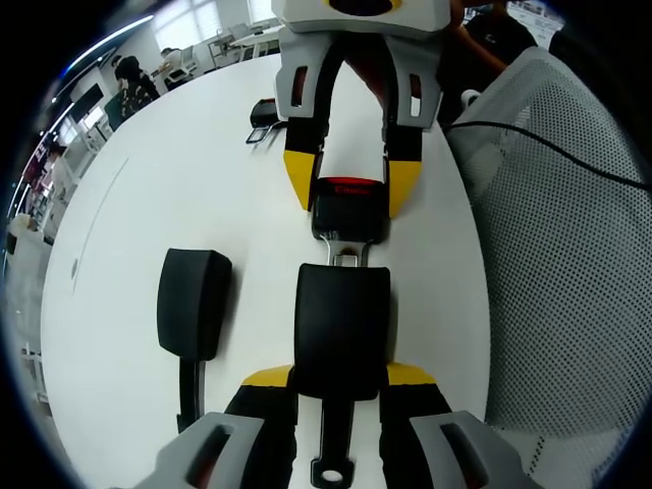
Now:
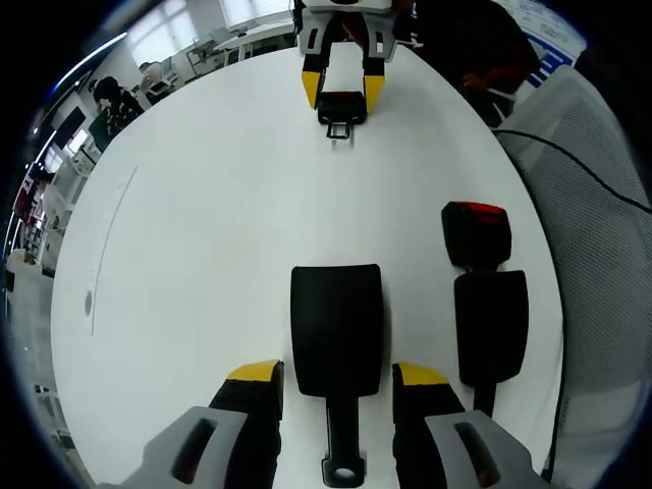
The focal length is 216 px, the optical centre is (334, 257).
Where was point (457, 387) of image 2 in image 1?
hidden
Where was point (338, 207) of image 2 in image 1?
[254, 182]
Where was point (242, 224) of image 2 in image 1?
[182, 196]
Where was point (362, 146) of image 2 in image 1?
hidden
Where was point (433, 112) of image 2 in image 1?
hidden
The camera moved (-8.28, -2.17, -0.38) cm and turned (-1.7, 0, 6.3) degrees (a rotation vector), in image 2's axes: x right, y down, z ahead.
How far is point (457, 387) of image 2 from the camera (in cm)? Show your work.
Match in image 1: hidden, so can't triangulate
Depth: about 12.3 cm
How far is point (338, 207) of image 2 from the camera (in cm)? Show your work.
Match in image 1: (254, 182)
Lens distortion: too large to triangulate
Depth: about 17.7 cm
